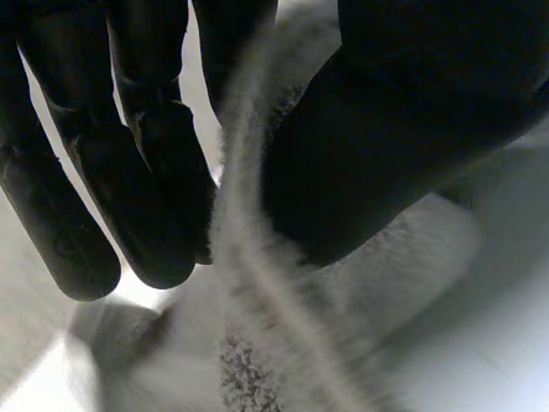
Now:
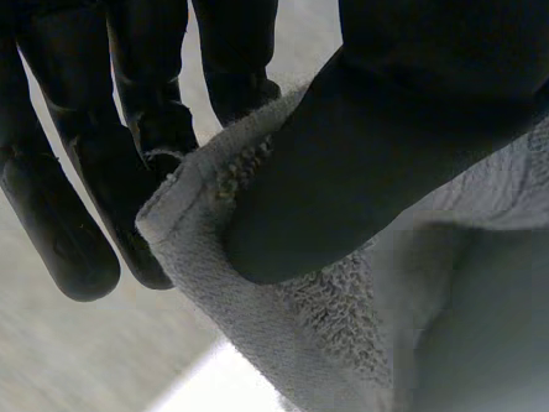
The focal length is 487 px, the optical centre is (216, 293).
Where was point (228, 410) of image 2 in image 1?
[55, 411]
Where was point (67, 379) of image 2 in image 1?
out of view
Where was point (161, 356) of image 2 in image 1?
out of view
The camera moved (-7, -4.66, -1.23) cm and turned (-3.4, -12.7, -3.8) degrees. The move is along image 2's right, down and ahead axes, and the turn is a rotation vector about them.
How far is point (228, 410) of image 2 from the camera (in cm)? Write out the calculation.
Same point in image 1: (55, 411)
Lens distortion: small
Without the rotation = (55, 411) rotated by (3.4, 12.7, 3.8) degrees = (163, 369)
Disparity in x = 163 - 228 = -65 px
Pixels from centre = 163 - 216 = -53 px
Depth = (focal length * move right - pixels from centre * move ahead) / disparity = (487 * (-7) - (-53) * (-1.23)) / (-65) = (-3409 - 65.19) / (-65) = -3474.19 / (-65) = 53.4 cm
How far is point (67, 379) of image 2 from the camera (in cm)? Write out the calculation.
Same point in image 1: out of view, so can't triangulate
Depth ≈ 62.3 cm
